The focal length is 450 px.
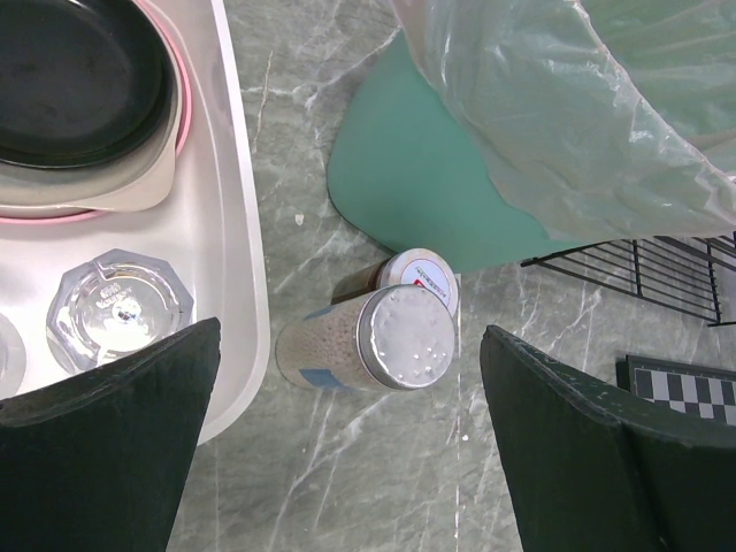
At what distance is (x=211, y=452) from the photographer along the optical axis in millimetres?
319

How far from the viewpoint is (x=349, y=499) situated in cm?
36.2

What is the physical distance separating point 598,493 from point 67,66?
364 millimetres

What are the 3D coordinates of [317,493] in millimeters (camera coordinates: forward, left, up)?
(351, 38, -168)

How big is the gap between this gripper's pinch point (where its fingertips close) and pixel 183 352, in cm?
5.2

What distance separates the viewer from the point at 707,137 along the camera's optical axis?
0.980 feet

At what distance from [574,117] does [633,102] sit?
2.4cm

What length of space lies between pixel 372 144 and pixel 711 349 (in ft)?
2.253

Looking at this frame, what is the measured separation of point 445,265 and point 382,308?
0.114 m

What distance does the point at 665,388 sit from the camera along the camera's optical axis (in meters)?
0.579

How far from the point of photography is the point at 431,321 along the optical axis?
24.9 cm

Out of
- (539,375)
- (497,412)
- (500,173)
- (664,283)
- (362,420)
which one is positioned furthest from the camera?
(664,283)

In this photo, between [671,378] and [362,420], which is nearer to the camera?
[362,420]

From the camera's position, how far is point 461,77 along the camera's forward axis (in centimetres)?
23.0

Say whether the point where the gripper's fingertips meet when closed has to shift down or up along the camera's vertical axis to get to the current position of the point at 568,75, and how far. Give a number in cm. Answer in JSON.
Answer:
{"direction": "up", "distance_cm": 10.5}

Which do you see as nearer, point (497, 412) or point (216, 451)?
point (497, 412)

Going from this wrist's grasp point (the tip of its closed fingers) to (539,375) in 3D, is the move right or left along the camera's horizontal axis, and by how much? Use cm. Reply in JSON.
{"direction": "right", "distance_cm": 4.4}

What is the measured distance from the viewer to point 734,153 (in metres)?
0.268

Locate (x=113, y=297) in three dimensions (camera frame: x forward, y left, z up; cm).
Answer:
(22.9, 13.0, -0.9)

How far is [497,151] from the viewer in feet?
0.815

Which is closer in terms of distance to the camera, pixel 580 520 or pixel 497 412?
pixel 580 520

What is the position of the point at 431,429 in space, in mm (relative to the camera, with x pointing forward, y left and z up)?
(414, -60, -139)

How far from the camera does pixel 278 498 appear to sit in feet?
1.100

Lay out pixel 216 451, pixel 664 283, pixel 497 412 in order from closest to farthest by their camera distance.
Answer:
1. pixel 497 412
2. pixel 216 451
3. pixel 664 283

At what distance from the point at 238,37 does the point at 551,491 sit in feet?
1.388

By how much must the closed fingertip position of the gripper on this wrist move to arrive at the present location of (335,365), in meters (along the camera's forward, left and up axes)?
(0.119, 0.013, -0.034)

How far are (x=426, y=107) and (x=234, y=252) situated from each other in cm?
15.4
